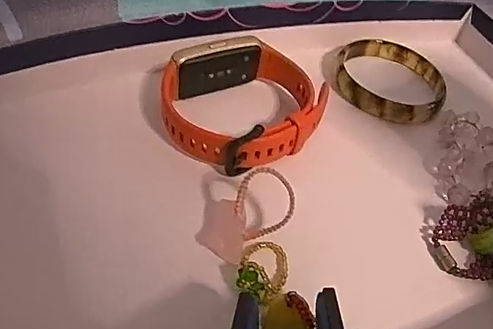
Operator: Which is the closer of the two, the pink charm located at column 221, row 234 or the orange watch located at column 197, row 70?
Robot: The pink charm.
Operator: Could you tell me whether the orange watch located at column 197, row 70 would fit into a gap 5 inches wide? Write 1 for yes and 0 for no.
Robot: 1
